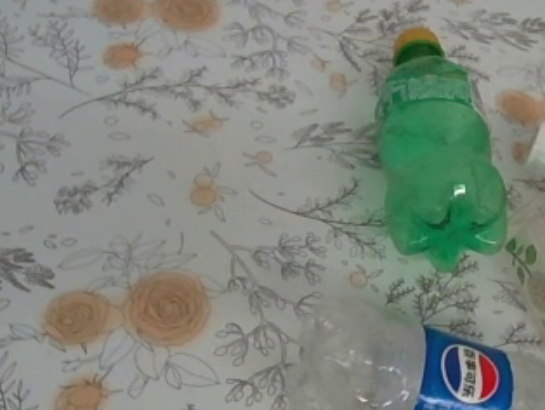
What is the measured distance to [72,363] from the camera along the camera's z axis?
0.325m

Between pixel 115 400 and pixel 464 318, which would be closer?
pixel 115 400

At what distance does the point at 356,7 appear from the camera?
466 mm

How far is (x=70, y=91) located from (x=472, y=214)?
0.770 feet

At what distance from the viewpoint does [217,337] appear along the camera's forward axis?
337 millimetres

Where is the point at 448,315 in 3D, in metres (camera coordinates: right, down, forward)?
(0.093, 0.059, 0.354)

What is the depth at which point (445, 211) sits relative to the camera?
0.318m

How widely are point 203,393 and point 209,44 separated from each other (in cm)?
21.7

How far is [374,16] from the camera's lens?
46.4 cm

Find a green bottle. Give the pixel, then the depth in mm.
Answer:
(438,150), 336 mm

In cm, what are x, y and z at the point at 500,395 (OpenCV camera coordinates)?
(9.5, 7.9, 27.3)

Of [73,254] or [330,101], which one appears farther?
[330,101]

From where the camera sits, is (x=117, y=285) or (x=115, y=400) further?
(x=117, y=285)

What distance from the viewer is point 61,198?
36.8cm

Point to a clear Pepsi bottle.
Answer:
(438, 393)

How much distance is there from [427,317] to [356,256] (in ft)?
0.164

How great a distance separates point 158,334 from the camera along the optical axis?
33.5cm

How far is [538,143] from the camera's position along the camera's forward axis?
1.233 feet

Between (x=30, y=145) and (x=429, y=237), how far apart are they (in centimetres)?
21.5
